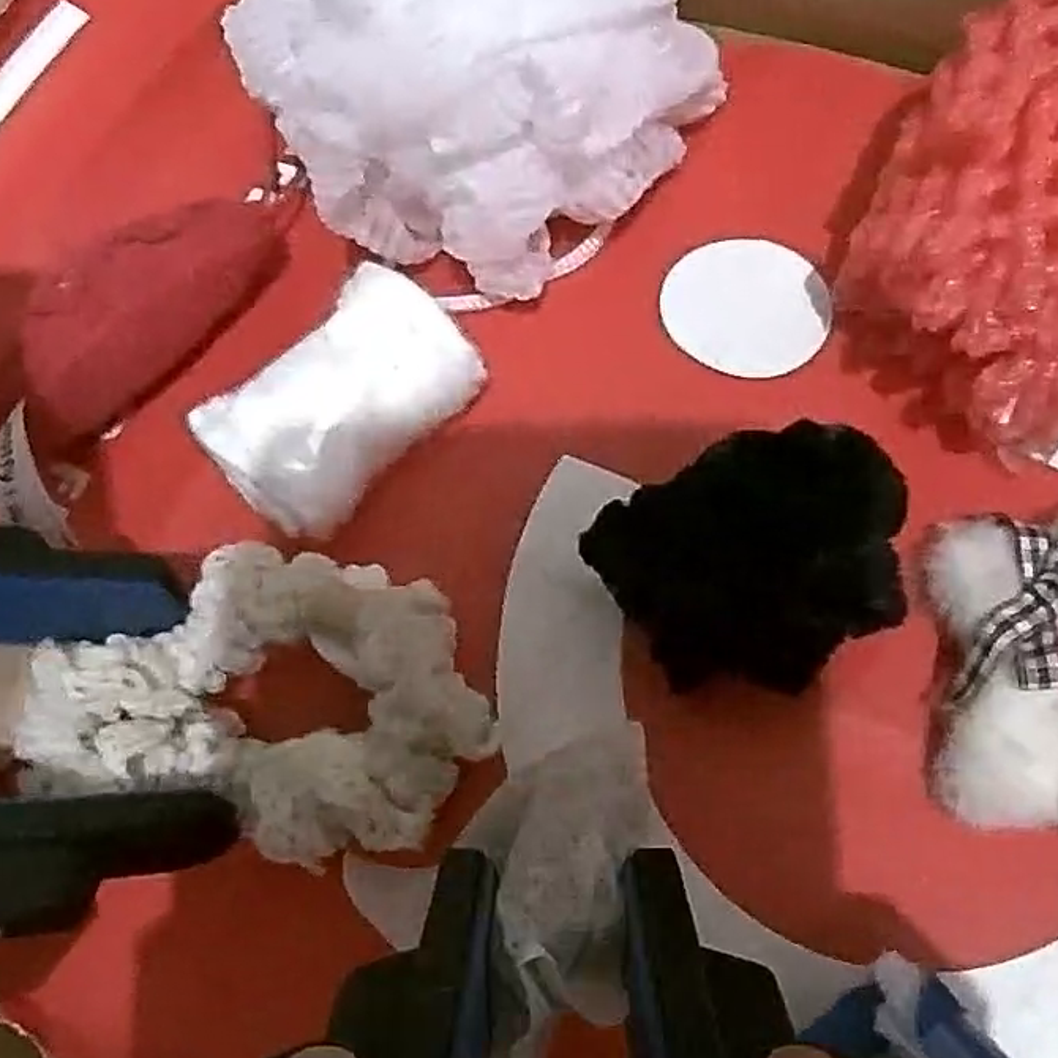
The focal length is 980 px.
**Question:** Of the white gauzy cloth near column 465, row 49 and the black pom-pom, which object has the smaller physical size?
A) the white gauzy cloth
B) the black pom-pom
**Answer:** B

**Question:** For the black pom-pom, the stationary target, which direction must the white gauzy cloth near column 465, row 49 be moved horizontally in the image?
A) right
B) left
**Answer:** A

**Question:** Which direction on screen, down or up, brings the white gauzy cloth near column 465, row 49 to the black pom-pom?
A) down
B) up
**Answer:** A

